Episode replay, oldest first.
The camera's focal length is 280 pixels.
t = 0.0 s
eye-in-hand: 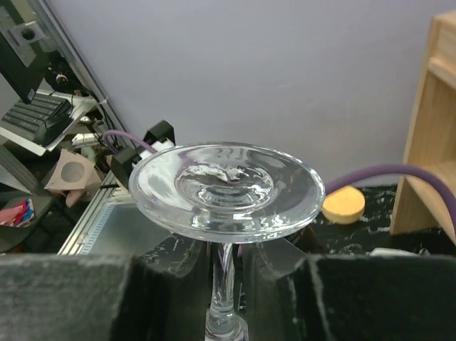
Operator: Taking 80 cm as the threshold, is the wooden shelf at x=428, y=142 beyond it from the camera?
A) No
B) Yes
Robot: A
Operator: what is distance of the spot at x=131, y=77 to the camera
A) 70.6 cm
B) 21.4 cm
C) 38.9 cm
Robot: A
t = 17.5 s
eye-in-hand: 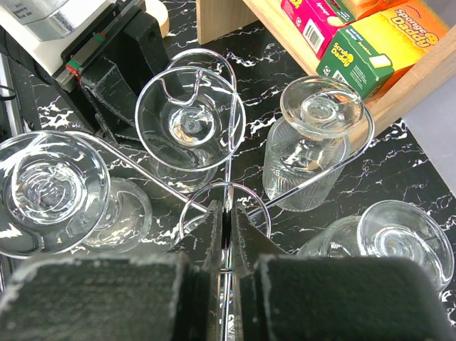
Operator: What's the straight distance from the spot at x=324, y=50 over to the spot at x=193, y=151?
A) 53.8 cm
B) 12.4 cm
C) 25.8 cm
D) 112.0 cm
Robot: C
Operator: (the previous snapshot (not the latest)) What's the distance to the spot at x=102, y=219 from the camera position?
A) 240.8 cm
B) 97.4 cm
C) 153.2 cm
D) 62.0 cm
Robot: B
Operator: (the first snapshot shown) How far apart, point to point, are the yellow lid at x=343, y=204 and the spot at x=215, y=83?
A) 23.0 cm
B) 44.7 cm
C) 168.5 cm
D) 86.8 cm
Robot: B
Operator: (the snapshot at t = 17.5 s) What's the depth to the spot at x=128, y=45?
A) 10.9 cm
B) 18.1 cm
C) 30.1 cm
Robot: B
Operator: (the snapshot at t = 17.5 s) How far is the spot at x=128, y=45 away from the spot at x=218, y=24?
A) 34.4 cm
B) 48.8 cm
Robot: B
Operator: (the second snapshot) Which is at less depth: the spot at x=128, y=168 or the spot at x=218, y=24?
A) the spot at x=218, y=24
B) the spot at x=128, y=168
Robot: B
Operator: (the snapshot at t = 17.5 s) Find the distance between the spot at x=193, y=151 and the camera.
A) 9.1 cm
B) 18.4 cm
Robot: B
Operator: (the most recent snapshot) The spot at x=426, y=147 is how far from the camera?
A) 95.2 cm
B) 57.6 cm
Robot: B
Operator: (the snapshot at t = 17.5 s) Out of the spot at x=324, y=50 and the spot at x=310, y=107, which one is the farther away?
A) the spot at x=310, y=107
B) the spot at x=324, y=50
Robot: B
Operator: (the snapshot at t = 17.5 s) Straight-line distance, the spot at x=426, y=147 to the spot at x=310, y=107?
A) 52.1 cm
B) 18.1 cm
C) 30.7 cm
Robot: A
